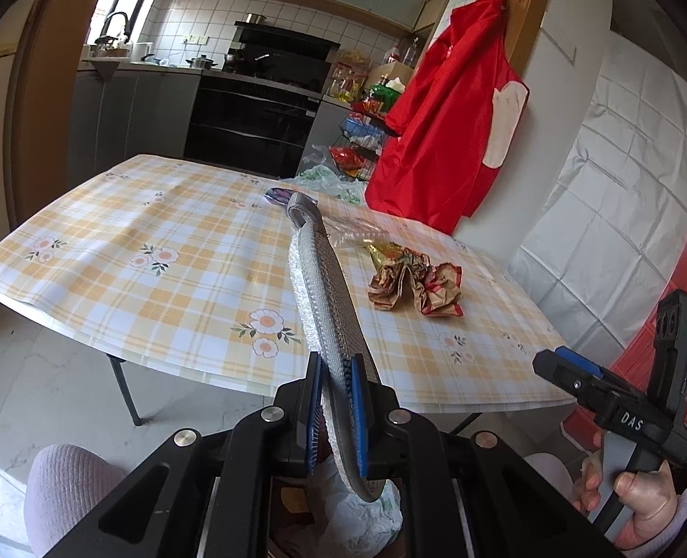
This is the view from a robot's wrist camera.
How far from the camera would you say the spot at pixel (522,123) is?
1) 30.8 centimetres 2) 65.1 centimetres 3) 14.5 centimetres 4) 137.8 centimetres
2
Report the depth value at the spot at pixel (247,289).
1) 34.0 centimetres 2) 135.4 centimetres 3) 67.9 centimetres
1
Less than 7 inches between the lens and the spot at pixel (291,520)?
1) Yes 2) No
2
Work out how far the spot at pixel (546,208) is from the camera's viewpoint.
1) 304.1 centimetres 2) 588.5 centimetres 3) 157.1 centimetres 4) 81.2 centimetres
4
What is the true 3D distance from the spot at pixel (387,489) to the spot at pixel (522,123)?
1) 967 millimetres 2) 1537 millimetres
1
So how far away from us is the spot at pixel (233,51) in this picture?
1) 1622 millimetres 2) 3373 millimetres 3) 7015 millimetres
1
